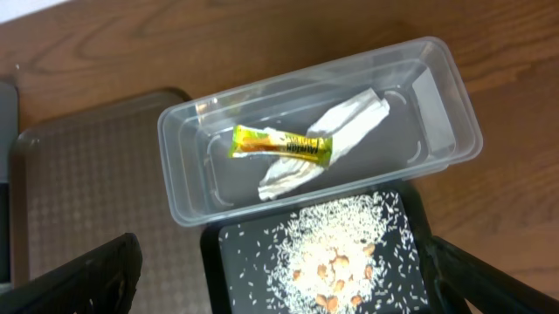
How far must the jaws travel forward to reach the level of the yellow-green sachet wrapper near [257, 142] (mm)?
Approximately 272 mm.

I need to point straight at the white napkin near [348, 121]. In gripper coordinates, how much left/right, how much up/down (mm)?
Go 89 mm right and 40 mm down.

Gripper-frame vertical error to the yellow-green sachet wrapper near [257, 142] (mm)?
Shift 67 mm down.

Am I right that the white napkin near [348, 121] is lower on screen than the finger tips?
Nope.

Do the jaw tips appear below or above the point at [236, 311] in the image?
In the image, the jaw tips are above the point at [236, 311].

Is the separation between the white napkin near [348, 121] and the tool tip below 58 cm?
Yep.

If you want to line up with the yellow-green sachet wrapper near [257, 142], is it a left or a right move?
I'm going with left.

